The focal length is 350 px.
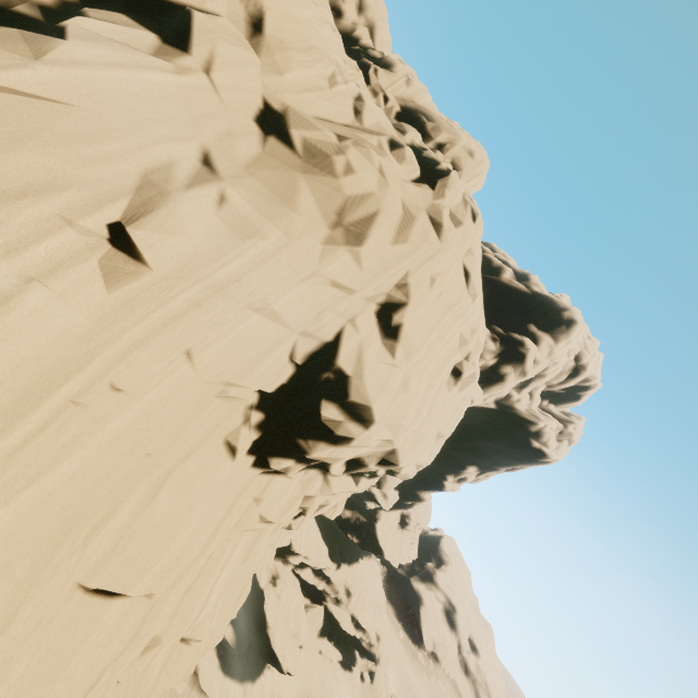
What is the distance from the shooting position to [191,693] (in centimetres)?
2617

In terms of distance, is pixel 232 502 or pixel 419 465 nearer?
pixel 232 502

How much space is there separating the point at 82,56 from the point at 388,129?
11302 mm

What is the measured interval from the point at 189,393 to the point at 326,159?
6.81 meters

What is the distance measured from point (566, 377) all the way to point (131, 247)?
4123 cm

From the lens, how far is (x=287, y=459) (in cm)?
1087

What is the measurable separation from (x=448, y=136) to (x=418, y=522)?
168 ft

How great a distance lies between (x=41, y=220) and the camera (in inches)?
173

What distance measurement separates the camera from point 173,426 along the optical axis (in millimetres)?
7691

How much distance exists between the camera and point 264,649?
31344 millimetres

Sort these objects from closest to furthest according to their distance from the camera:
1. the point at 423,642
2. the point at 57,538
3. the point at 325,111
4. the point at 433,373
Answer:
the point at 57,538, the point at 325,111, the point at 433,373, the point at 423,642

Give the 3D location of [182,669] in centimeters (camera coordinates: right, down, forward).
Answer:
(-527, 1014, 1105)

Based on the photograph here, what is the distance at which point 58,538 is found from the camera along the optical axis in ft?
18.9

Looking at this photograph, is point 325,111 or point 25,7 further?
point 325,111

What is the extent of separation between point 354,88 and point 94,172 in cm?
1187

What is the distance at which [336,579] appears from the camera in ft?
146

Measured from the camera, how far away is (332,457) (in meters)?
11.0

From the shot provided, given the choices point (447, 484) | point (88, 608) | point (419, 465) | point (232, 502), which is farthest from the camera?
point (447, 484)

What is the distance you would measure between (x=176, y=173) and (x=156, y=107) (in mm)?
1516

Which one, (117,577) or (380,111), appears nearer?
(117,577)

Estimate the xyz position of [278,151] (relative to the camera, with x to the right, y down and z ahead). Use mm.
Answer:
(-1746, -4914, 8664)

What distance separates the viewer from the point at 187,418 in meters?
7.99

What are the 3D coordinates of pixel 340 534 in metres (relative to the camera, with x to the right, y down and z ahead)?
(-1.20, 27.36, 51.34)
